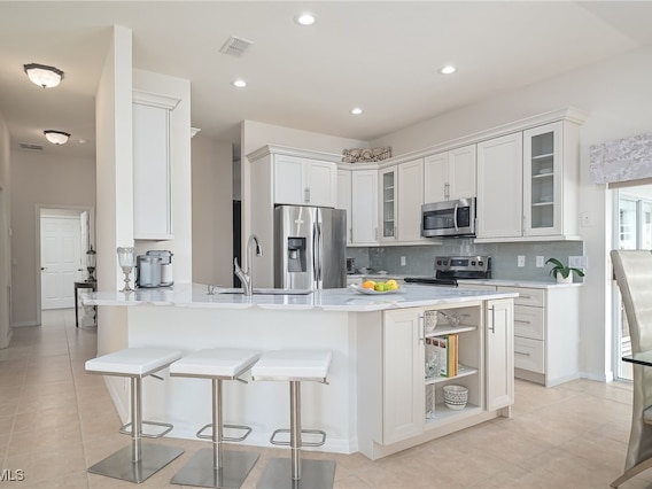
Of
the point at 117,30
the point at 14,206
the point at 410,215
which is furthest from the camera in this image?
the point at 14,206

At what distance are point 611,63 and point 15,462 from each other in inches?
208

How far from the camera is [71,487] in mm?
2030

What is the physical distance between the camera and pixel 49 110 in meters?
4.90

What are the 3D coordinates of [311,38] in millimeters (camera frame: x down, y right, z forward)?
(-1603, -114, 3287)

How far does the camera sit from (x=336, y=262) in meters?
5.21

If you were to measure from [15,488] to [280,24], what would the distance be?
322cm

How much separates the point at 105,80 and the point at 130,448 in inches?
115

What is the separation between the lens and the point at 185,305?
2188 millimetres

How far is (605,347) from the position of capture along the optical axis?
3.85m

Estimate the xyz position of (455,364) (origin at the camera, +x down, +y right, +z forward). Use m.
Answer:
(0.75, 0.81, 2.69)

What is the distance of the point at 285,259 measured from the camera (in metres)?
4.86

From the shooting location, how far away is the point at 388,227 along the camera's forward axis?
227 inches

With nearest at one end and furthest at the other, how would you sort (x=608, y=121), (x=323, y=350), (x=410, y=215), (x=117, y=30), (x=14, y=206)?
(x=323, y=350)
(x=117, y=30)
(x=608, y=121)
(x=410, y=215)
(x=14, y=206)

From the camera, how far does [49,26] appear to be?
9.89ft

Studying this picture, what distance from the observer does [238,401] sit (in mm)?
2515

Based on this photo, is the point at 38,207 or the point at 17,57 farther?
the point at 38,207

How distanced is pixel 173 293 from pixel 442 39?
2.77 meters

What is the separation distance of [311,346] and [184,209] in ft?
7.04

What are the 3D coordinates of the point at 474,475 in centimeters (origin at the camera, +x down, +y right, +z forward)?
(118, 76, 219)

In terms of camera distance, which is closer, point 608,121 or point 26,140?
point 608,121

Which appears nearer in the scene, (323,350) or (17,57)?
(323,350)

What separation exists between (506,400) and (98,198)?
3931 mm
